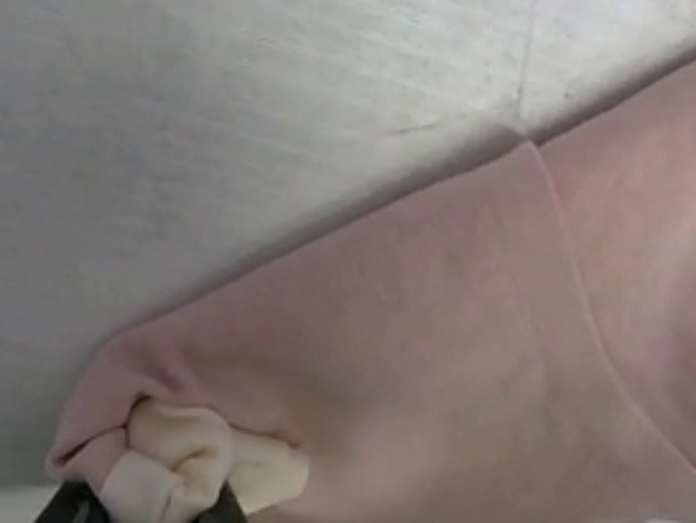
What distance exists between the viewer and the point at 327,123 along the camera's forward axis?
12.8 centimetres

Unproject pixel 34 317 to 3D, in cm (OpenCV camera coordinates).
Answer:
(-4.0, 0.7, 12.5)

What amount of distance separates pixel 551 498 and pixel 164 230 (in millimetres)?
91

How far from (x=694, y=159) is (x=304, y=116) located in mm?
61

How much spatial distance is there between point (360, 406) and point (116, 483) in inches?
1.66

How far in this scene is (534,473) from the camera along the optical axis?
17.4 centimetres

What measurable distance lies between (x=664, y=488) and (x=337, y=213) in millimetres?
87

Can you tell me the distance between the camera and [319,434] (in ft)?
0.503

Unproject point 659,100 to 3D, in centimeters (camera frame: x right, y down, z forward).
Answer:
(4.2, -2.2, 15.0)

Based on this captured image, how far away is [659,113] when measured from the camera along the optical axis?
0.150 m

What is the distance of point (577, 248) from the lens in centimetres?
15.3

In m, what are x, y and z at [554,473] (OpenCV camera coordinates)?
(0.035, 0.036, 0.175)

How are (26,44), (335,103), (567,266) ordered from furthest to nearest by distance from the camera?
(567,266)
(335,103)
(26,44)

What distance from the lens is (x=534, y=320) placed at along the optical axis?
0.156 m

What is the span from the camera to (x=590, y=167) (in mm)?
149

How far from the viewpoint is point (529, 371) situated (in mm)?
160

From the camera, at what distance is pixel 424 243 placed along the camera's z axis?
0.469 ft

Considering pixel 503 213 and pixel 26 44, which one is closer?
pixel 26 44

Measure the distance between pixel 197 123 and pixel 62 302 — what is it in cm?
2.9

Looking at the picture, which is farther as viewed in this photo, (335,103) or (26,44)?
(335,103)

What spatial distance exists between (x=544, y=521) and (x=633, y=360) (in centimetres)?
3.5

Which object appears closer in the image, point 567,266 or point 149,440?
point 149,440

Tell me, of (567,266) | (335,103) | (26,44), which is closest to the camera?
(26,44)
